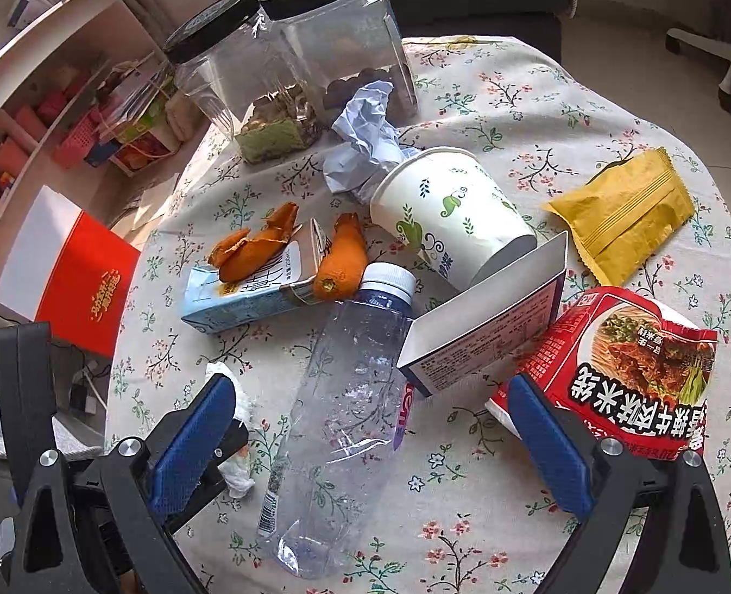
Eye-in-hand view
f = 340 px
Which object lies further away from the lens, the yellow wrapper seen at (622, 212) or the white box seen at (487, 321)?
(A) the yellow wrapper
(B) the white box
=> A
Along the viewing direction, how far away is the blue milk carton seen at (247, 293)?
(A) 45 cm
(B) 21 cm
=> B
Looking at this photo, is point (263, 38) or the red noodle tub seen at (632, 364) farther from where the picture was taken?
(A) the red noodle tub seen at (632, 364)
(B) point (263, 38)
=> B
Determine whether point (361, 179) or the tipped paper cup seen at (454, 212) is closer to the camera.
(A) the tipped paper cup seen at (454, 212)
(B) point (361, 179)
=> A
need distance the white box seen at (487, 321) to the blue milk carton seen at (247, 293)
(A) 7 cm
(B) 3 cm
(C) 15 cm
(D) 2 cm
=> C
Give the range difference of point (467, 287) relative to point (635, 373).
(A) 6 cm
(B) 11 cm
=> A
Depth to point (359, 81), please.
(A) 23 cm
(B) 11 cm
=> A
How far from the camera would you say point (332, 551) is?
(A) 23 cm
(B) 16 cm
=> B
